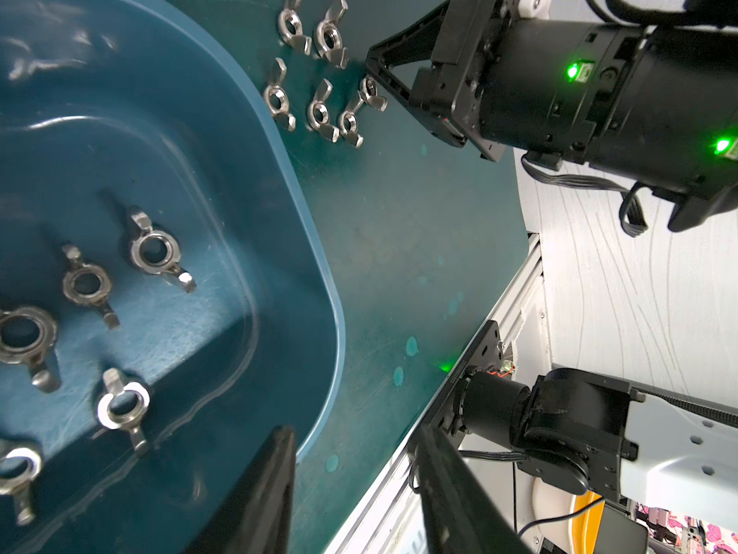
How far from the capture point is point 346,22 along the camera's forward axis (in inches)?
8.21

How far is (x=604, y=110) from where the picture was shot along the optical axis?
138mm

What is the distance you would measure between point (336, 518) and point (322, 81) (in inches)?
11.34

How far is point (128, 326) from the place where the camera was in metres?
0.135

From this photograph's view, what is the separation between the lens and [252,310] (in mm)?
173

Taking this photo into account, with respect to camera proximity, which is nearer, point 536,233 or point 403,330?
point 403,330

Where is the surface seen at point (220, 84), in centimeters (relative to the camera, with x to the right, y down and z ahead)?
(-5.1, -6.2, 10.5)

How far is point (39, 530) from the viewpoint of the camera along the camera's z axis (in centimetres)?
11.8

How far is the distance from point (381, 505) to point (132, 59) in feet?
1.046

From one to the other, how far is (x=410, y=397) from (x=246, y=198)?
22.6 cm

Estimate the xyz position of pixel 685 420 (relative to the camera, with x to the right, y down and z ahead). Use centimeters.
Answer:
(24.7, 10.5, 25.3)

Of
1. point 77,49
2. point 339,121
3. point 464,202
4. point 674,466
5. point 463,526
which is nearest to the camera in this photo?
point 463,526

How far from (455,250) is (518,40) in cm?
20.1

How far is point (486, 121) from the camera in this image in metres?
0.169

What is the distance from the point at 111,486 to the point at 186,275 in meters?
0.089

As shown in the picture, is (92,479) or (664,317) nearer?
(92,479)

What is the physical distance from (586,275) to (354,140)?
0.462 meters

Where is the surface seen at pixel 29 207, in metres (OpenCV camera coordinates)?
(-0.125, -0.024, 0.111)

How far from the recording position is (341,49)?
0.651 feet

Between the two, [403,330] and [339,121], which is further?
[403,330]

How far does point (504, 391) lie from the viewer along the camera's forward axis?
32.7 cm

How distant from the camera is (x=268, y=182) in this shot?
12.5 cm

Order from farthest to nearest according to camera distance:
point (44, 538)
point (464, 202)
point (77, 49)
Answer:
point (464, 202)
point (44, 538)
point (77, 49)
